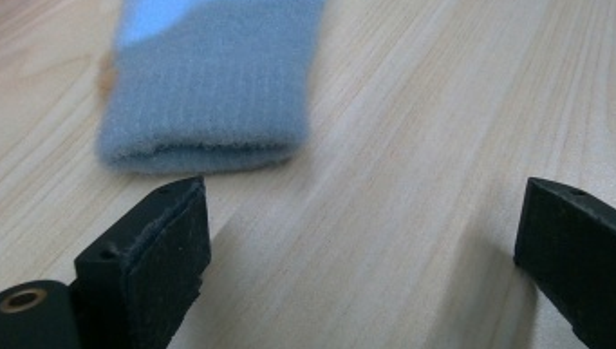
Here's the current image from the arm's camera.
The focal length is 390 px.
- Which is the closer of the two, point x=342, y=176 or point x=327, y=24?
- Point x=342, y=176
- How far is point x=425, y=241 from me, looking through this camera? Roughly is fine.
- Approx. 103 mm
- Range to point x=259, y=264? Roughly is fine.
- Approx. 103 mm
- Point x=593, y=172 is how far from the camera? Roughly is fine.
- Approx. 109 mm
